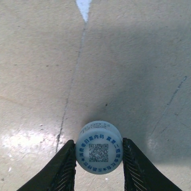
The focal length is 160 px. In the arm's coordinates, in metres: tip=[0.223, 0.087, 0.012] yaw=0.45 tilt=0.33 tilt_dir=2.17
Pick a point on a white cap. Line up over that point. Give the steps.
White cap: at (99, 148)
Spot straight below the gripper: (99, 147)
Error right in the image ≈ 0.000 m
Error up in the image ≈ 0.003 m
Image right, in the arm's axes = (cos(yaw), sin(yaw)) = (cos(0.45), sin(0.45)) = (0.900, 0.435)
Image up, in the arm's axes = (-sin(yaw), cos(yaw)) = (-0.435, 0.900)
Move = error right * image right + error up * image up = 0.000 * (0.900, 0.435) + 0.003 * (-0.435, 0.900) = (-0.001, 0.003) m
Target = tip + move = (0.223, 0.087) + (-0.001, 0.003) = (0.222, 0.090) m
Length of the move = sqrt((-0.001)^2 + 0.003^2) = 0.003 m
Lined up before moving (within 0.02 m)? 0.003 < 0.02, so yes
